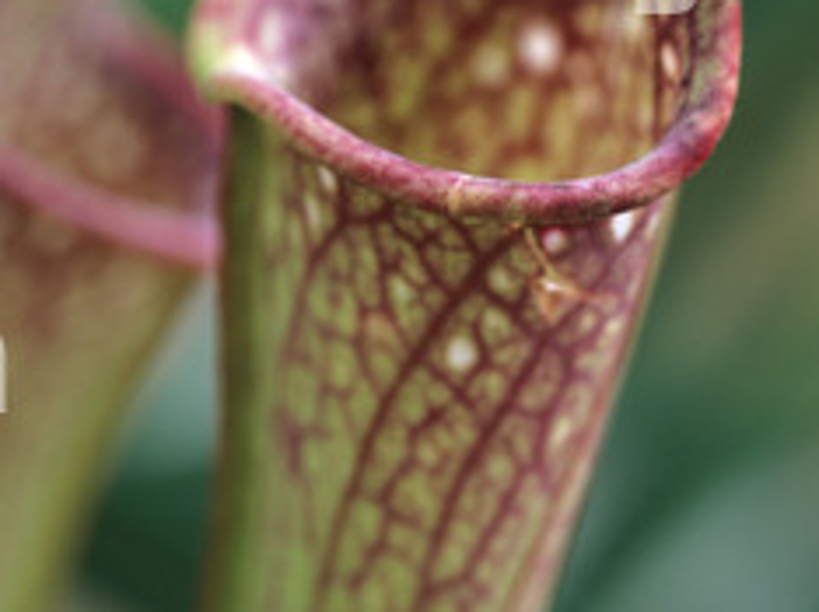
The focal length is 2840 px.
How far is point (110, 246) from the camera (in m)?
0.174
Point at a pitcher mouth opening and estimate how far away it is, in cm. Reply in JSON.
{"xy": [467, 71], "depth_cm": 16.8}
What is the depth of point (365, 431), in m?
0.147
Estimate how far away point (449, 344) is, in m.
0.144
